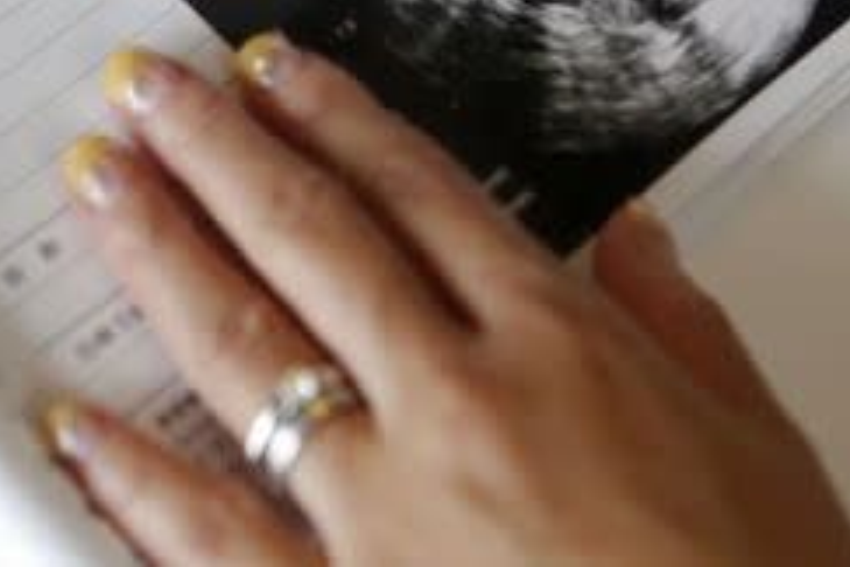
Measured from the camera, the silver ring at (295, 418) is 44.4cm away.
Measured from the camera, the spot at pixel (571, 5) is 49.3cm away.
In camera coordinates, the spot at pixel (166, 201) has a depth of 46.5cm.
